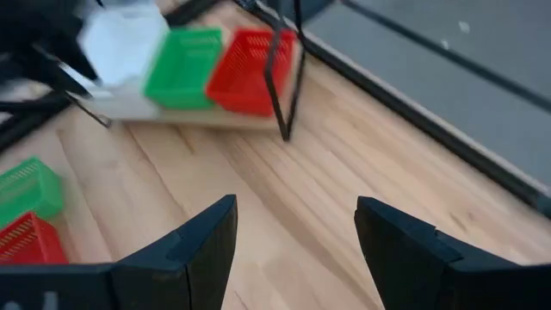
the shelf at (215, 116) distance from lens	0.51 m
depth of the point at (13, 65)	0.30 m
the point at (518, 112) camera range	1.34 m
